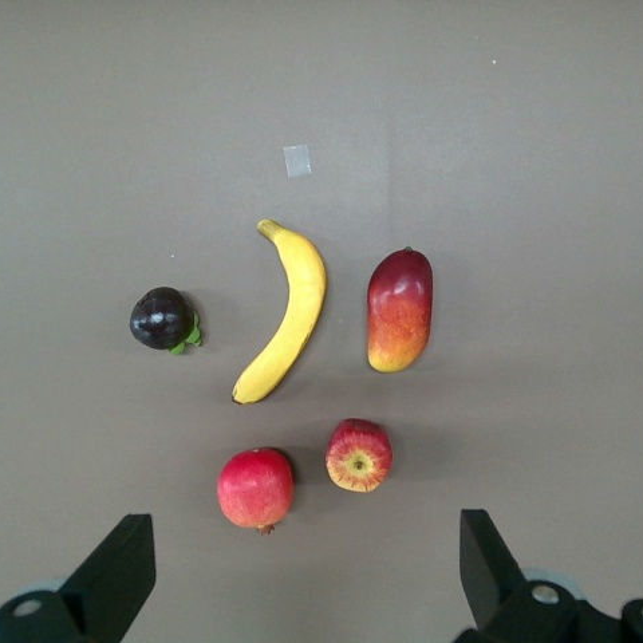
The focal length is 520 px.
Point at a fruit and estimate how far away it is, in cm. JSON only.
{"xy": [256, 489], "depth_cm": 50.6}
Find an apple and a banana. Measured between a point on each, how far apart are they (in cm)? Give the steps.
Apple: pixel (358, 457), depth ≈ 50.4 cm
Banana: pixel (287, 316), depth ≈ 51.4 cm
Difference in the image plane ≈ 15.3 cm
Depth difference = 51.4 - 50.4 = 1.0 cm
Straight-line distance = sqrt(difference in the image plane^2 + depth difference^2) = sqrt(15.3^2 + 1.0^2) = 15.3 cm
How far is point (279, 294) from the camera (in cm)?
54.5
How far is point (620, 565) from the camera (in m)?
0.570
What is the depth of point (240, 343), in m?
0.554
